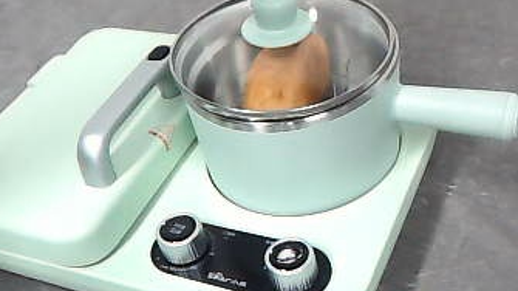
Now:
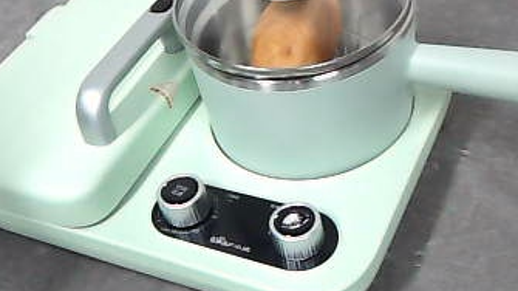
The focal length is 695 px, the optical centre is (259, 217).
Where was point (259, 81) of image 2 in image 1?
[252, 123]
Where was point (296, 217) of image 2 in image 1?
[290, 252]
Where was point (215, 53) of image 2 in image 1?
[210, 97]
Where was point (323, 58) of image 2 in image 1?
[314, 100]
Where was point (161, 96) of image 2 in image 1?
[159, 139]
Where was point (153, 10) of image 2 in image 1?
[151, 57]
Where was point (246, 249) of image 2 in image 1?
[243, 284]
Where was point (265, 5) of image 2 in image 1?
[257, 52]
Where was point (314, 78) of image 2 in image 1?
[305, 119]
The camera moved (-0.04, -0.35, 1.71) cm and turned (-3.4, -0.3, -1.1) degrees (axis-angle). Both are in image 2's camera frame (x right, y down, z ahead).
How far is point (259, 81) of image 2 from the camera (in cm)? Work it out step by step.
Same point in image 1: (252, 123)
Lens distortion: small
Corrected for the turn = (252, 123) rotated by (3.4, 0.3, 1.1) degrees = (258, 81)
Shift in x = 258 - 259 = -1 px, too small to triangulate
Depth by eye ≈ 42.2 cm
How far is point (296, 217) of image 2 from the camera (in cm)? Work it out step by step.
Same point in image 1: (290, 252)
Lens distortion: small
Corrected for the turn = (290, 252) rotated by (3.4, 0.3, 1.1) degrees = (293, 211)
Shift in y = 211 - 217 = -6 px, too small to triangulate
Depth by eye ≈ 43.8 cm
